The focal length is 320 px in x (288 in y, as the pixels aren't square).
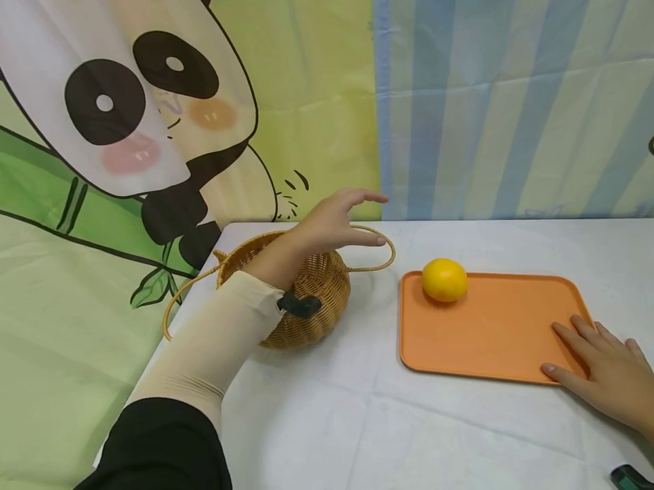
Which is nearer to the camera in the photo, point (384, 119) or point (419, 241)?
point (384, 119)

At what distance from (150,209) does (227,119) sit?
258 millimetres

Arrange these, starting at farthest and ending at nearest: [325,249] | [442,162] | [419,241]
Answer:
[419,241], [442,162], [325,249]

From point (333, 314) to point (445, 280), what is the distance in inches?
8.31

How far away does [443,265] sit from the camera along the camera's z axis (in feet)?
1.886

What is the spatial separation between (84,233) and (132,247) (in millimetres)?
100

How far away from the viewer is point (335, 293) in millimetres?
504

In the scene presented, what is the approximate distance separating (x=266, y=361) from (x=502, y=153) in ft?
2.035

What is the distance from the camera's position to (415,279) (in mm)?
630

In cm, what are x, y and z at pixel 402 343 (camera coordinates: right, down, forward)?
(12.9, 18.5, 54.1)

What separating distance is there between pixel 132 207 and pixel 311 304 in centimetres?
43.3

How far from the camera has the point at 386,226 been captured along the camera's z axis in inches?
30.04

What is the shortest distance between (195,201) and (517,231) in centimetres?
71.3

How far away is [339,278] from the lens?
51.2cm

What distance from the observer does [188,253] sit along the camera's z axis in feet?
2.432

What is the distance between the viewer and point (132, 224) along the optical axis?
0.608m

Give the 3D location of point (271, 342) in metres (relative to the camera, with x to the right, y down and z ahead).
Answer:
(-0.088, 0.171, 0.505)

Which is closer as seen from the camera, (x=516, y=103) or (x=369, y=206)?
(x=516, y=103)

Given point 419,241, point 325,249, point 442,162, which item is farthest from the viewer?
point 419,241

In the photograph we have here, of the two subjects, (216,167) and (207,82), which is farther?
(216,167)

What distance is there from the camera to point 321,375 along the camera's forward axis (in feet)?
1.731

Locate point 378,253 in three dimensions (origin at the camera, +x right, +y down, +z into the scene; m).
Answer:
(0.115, 0.022, 0.715)

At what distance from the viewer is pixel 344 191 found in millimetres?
472
